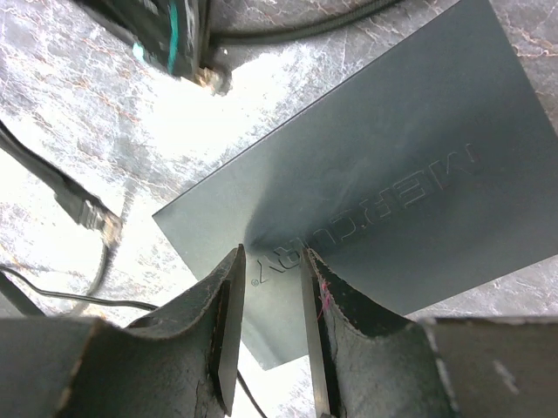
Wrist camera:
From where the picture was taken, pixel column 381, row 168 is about 0.13 meters away.
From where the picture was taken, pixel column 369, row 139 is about 0.13 meters away.
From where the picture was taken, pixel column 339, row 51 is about 0.15 meters away.
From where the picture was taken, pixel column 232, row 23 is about 0.15 meters away.
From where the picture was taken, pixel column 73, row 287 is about 0.23 meters away.
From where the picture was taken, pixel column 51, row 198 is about 0.21 meters away.
